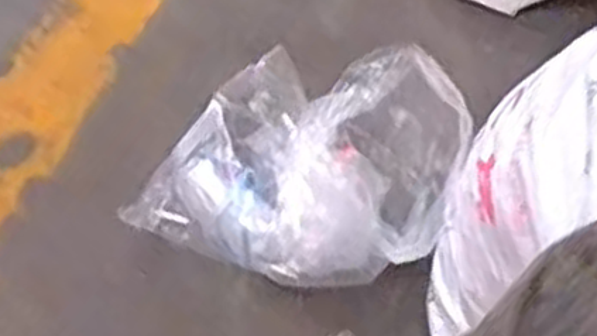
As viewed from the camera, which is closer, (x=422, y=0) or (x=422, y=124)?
(x=422, y=124)

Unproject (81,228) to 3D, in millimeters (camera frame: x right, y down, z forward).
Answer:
(-255, 70, 1152)

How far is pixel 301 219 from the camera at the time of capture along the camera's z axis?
3.383ft

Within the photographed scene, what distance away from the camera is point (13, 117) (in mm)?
1210

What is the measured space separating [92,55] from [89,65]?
1.7 cm

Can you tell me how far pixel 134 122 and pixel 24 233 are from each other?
0.628ft

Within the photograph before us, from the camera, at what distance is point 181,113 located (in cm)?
122.6

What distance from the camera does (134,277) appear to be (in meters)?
1.117

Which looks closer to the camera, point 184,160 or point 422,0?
point 184,160

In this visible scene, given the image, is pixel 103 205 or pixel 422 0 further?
pixel 422 0

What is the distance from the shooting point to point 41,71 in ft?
4.102

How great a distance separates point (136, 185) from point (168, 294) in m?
0.154

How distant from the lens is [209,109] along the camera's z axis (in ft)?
3.709

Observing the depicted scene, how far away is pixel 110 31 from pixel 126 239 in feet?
0.966

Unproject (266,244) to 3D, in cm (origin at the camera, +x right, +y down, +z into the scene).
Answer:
(-3.5, 8.2, 105.0)

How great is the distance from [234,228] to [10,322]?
27.6cm

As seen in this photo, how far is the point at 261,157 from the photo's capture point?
43.77 inches

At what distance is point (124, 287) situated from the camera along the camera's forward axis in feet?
3.643

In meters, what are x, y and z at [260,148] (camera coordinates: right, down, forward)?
(-0.043, -0.022, 1.118)

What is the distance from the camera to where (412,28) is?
4.332 feet

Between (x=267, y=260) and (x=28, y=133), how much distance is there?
1.192ft
